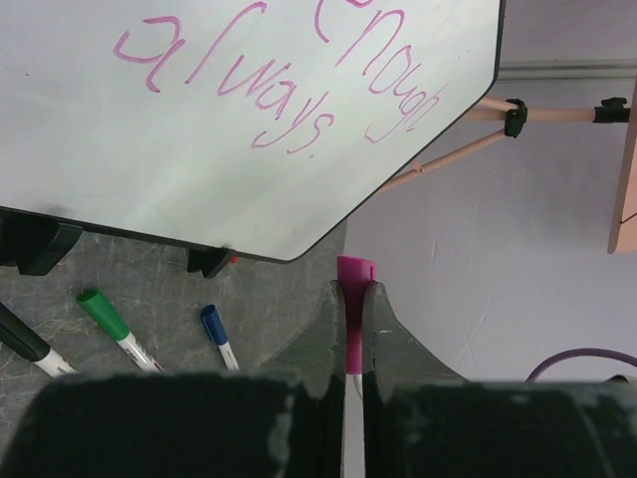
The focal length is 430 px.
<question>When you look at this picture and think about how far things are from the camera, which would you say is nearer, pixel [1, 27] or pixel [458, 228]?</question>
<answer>pixel [1, 27]</answer>
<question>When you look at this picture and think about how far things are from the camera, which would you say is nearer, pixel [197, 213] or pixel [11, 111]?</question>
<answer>pixel [11, 111]</answer>
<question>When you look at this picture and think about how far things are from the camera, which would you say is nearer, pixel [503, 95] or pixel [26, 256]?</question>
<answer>pixel [26, 256]</answer>
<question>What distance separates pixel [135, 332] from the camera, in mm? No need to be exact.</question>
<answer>Its depth is about 312 millimeters.</answer>
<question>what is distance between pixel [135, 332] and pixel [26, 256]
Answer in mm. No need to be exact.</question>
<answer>I get 114 millimeters.</answer>
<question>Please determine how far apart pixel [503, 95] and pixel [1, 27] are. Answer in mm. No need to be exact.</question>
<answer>It's about 826 millimeters.</answer>
